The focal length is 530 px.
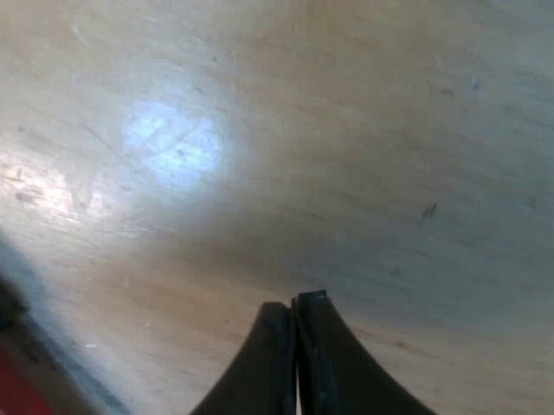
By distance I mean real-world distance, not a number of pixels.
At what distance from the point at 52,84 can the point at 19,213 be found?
0.039m

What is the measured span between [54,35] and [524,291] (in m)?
0.157

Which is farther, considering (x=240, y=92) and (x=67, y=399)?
(x=67, y=399)

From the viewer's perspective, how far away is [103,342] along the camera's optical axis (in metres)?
0.166

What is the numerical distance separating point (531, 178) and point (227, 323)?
0.335 feet

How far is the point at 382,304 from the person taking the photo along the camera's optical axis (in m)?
0.167

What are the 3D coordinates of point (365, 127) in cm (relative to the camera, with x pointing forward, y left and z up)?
(15.2, -2.3, 2.6)

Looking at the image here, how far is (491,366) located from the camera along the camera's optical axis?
17.4cm

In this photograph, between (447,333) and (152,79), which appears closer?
(152,79)

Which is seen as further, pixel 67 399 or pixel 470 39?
pixel 67 399

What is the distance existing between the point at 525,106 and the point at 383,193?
47 mm

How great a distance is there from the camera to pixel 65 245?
158mm

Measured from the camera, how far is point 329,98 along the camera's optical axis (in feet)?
0.492

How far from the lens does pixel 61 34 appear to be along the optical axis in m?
0.143

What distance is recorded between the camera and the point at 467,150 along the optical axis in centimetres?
15.5

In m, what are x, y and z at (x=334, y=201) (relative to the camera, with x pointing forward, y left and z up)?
(0.158, -0.015, 0.005)

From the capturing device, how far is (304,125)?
0.497 ft

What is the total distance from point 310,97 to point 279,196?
0.099 feet

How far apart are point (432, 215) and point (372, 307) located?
3.4 cm

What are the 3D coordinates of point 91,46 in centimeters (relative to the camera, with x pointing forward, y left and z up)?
(14.4, 5.2, 4.6)

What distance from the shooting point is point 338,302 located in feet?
0.544
